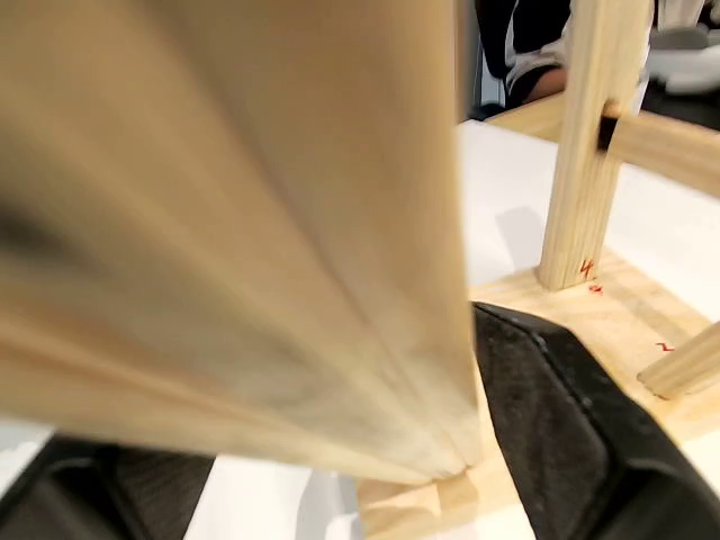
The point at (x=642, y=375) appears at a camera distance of 194 mm.
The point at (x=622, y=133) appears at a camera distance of 192 mm.
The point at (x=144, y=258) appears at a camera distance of 50 mm.
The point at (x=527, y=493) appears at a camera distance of 70 mm.
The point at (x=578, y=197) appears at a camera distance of 219 mm.
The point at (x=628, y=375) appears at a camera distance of 197 mm.
